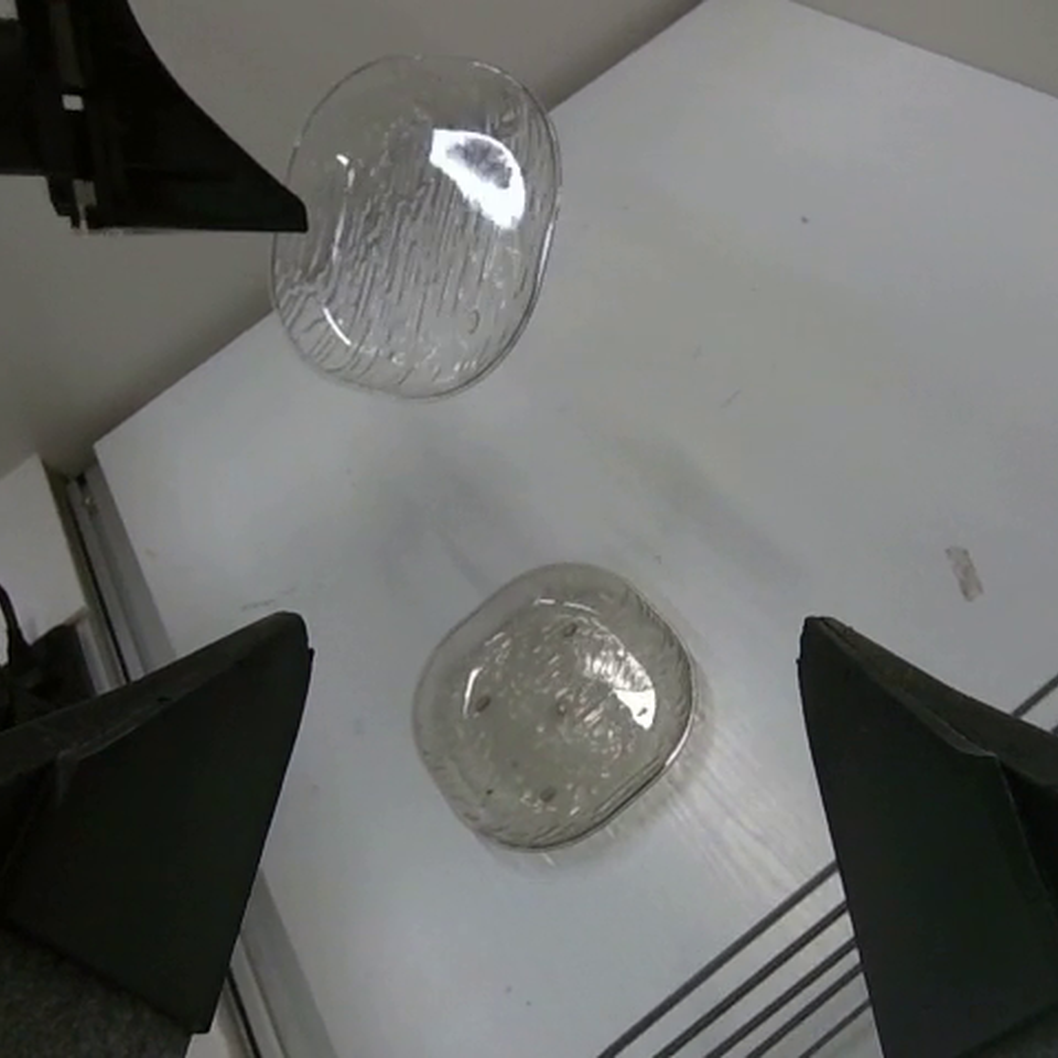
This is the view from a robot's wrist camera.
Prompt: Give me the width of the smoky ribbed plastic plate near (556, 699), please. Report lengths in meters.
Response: 0.146 m

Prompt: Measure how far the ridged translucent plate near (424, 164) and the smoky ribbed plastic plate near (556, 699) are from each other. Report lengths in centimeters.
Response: 27.1 cm

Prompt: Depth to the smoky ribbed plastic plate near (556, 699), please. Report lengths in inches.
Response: 18.2 in

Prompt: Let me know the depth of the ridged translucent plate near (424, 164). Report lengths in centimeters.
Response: 37.8 cm

